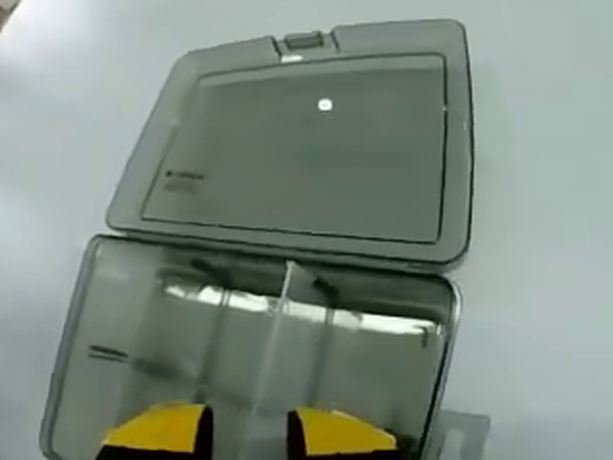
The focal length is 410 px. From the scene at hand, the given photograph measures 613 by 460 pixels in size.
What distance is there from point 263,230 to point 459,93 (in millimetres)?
98

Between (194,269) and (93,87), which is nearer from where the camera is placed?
(194,269)

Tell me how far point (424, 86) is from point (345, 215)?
0.068 m

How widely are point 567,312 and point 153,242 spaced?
17.5 centimetres

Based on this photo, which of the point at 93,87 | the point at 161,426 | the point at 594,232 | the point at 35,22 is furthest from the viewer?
the point at 35,22

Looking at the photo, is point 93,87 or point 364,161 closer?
point 364,161

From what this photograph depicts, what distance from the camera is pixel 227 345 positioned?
0.181 meters

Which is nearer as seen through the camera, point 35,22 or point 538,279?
point 538,279

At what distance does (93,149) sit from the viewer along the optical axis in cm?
27.5

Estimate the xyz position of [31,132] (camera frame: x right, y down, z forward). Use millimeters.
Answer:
(-270, -99, 332)

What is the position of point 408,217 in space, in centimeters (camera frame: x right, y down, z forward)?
(3.7, -0.4, 14.4)

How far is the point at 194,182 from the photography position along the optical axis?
0.614 ft

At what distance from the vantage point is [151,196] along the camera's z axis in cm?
19.3

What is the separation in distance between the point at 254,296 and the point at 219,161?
0.066 metres

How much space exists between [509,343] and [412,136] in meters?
0.090

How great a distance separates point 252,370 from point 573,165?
0.170m

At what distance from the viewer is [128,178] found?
0.632ft

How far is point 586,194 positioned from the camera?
0.146m

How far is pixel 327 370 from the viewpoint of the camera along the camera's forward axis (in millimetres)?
162

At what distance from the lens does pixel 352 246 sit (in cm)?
14.6

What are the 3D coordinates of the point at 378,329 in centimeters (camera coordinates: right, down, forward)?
(2.9, 4.0, 16.0)

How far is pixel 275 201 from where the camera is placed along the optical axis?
0.168 metres

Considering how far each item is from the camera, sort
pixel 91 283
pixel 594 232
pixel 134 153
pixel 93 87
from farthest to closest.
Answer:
pixel 93 87 → pixel 134 153 → pixel 91 283 → pixel 594 232
